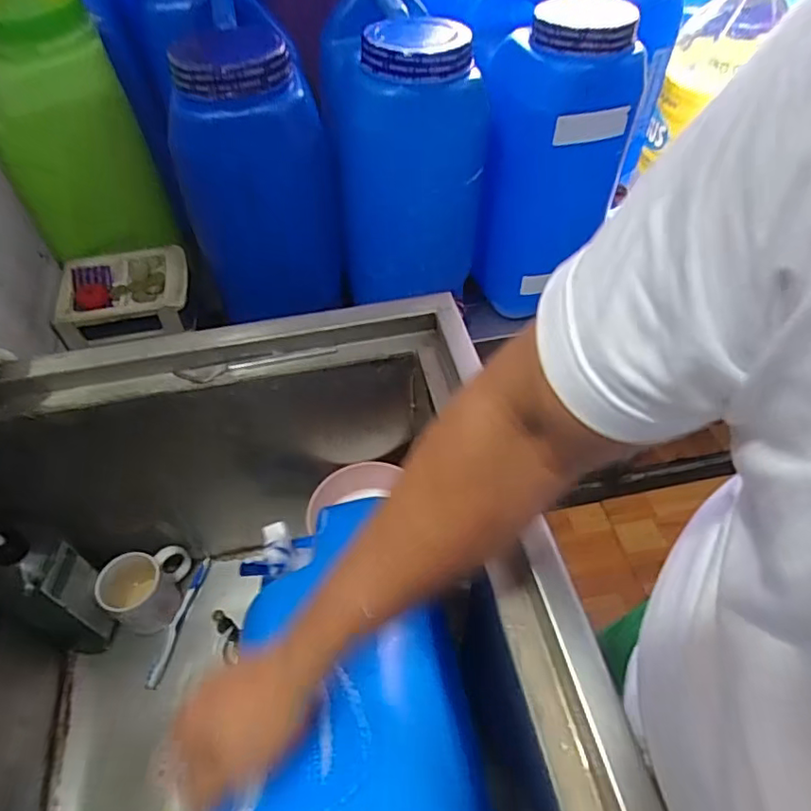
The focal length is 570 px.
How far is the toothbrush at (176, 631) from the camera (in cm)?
79.9
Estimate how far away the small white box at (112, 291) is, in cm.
78.6
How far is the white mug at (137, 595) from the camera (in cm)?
78.3
